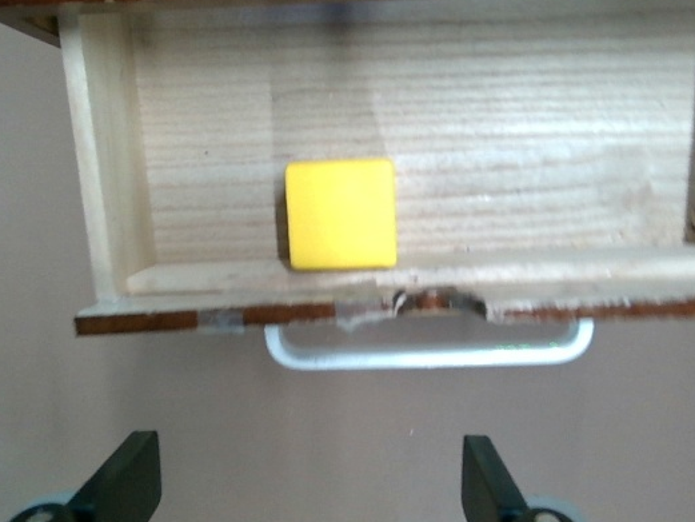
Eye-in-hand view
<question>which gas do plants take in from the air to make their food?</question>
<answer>carbon dioxide</answer>
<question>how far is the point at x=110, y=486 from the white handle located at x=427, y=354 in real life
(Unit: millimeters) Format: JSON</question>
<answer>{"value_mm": 176}</answer>
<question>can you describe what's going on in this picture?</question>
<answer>a wooden drawer is pulled open, seen from above, with a yellow square block sitting inside near the front. the drawer has a pale curved handle and some clear tape on its front edge. two dark gripper fingers show at the bottom of the view, over a plain greyish-brown surface.</answer>
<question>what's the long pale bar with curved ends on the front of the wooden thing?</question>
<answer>a drawer handle</answer>
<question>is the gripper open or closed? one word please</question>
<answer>open</answer>
